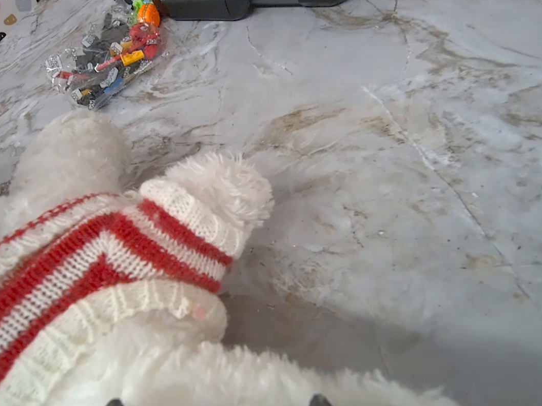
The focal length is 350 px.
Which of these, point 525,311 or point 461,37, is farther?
point 461,37

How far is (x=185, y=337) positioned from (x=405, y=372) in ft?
0.375

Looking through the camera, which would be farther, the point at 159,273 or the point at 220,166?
the point at 220,166

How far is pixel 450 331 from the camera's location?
7.05 inches

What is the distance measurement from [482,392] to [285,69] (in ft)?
0.830

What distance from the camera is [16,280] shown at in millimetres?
102

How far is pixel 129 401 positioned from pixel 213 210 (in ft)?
0.235

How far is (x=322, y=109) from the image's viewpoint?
10.94 inches

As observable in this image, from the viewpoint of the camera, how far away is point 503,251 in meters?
0.195

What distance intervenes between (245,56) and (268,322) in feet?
0.799

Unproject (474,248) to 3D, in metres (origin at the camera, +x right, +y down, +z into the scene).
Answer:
(0.103, 0.023, 0.198)

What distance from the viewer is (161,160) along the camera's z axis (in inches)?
11.48

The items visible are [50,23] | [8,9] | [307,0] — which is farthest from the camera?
[8,9]

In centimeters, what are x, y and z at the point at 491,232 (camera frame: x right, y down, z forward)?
(11.2, 1.5, 20.1)

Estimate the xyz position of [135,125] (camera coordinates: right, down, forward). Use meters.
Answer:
(-0.134, -0.071, 0.328)

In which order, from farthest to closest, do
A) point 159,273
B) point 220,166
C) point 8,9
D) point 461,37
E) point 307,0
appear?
point 8,9
point 307,0
point 461,37
point 220,166
point 159,273

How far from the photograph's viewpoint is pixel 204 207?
0.137 metres

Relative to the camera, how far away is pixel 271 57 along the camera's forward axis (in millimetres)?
329

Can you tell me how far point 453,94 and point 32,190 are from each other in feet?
0.858

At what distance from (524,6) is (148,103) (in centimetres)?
31.0

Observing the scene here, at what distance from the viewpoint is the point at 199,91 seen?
33.0cm

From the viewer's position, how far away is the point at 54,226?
0.114 m

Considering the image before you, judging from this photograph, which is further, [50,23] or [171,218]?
[50,23]
